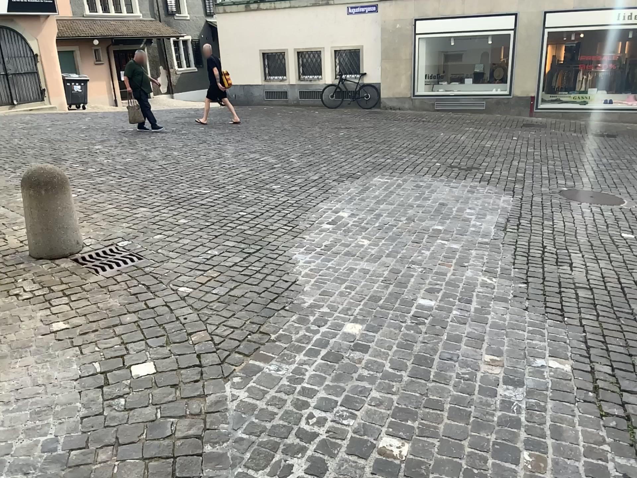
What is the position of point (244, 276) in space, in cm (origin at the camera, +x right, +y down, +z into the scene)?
(-49, 26, 376)

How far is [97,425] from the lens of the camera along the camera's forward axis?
86.7 inches

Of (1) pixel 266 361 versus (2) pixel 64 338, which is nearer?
(1) pixel 266 361

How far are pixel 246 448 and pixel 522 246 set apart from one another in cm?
346

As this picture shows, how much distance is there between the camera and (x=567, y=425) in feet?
7.53

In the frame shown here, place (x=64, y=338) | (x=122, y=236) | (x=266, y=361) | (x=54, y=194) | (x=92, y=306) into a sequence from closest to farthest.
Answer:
1. (x=266, y=361)
2. (x=64, y=338)
3. (x=92, y=306)
4. (x=54, y=194)
5. (x=122, y=236)

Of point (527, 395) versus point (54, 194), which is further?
point (54, 194)

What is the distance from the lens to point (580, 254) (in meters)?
4.62

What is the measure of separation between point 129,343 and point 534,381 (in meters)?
2.10

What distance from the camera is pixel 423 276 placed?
12.9ft

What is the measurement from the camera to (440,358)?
281cm

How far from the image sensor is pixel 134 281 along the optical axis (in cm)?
365

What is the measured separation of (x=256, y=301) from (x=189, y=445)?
1348mm

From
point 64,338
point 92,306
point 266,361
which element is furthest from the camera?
point 92,306

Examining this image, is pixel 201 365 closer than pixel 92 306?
Yes

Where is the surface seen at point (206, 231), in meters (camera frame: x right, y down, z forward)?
(-0.94, -0.07, 4.71)

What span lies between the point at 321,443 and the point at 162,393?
785 millimetres

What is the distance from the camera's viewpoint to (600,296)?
3.73 metres

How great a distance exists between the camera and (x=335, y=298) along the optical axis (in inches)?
136

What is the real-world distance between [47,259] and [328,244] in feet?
7.31

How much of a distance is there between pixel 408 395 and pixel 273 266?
1737 mm

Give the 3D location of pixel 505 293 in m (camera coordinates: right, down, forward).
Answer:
(1.34, 0.38, 3.70)

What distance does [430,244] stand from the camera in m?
4.64
